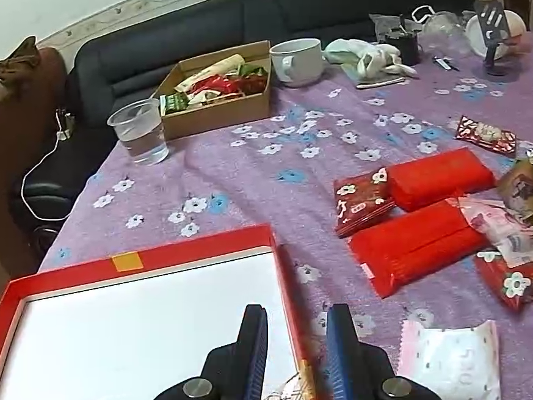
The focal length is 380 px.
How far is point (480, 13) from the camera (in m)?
0.471
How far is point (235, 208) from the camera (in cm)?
35.6
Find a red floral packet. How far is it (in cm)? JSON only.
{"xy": [362, 199], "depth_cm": 31.2}
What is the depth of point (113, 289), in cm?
29.4
